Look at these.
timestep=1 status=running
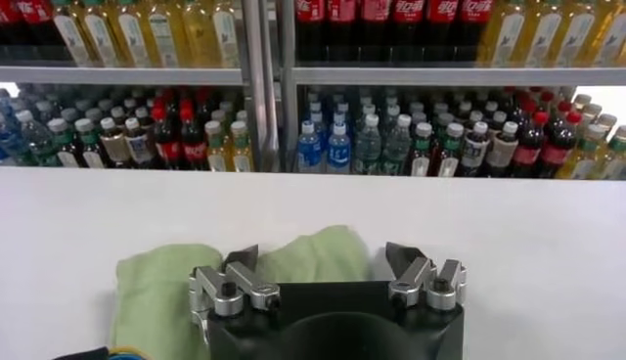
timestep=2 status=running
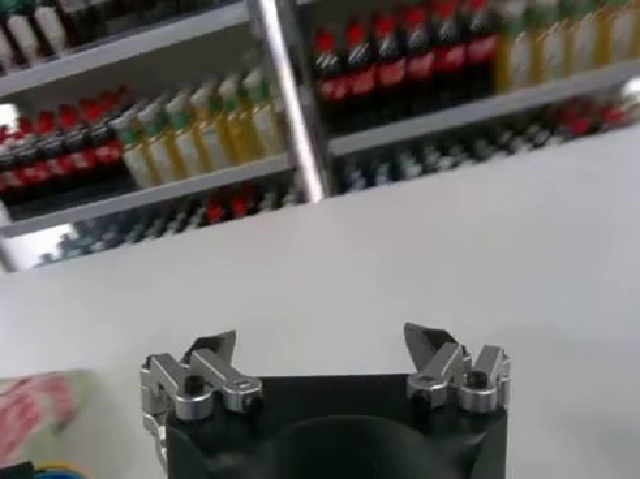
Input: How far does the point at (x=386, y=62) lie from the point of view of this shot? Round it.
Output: The estimated depth of the point at (x=386, y=62) from the camera is 41 in.
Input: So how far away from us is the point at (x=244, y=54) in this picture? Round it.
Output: Relative to the camera, the point at (x=244, y=54) sits at a depth of 52 in.
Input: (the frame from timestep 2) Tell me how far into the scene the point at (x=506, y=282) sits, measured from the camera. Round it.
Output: The point at (x=506, y=282) appears at a camera distance of 14 in.
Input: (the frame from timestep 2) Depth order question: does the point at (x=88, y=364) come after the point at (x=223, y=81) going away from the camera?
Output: No
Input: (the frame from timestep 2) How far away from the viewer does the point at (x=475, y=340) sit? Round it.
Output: The point at (x=475, y=340) lies at roughly 12 in from the camera.
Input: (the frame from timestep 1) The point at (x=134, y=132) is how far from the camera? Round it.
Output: The point at (x=134, y=132) appears at a camera distance of 34 in.
